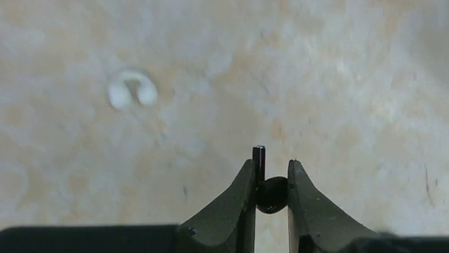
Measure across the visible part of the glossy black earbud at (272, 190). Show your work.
Real size ≈ 1.5 cm
Edges: (272, 178), (272, 213)
Apparent size = 213 - 178 = 35 px
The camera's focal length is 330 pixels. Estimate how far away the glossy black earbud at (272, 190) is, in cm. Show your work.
Distance = focal length · real size / apparent size = 330 · 1.5 / 35 = 14.1 cm
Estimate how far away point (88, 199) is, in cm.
20.7
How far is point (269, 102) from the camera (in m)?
0.219
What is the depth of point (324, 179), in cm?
22.8
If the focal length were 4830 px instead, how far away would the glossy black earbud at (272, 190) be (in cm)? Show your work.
Distance = focal length · real size / apparent size = 4830 · 1.5 / 35 = 207.0 cm
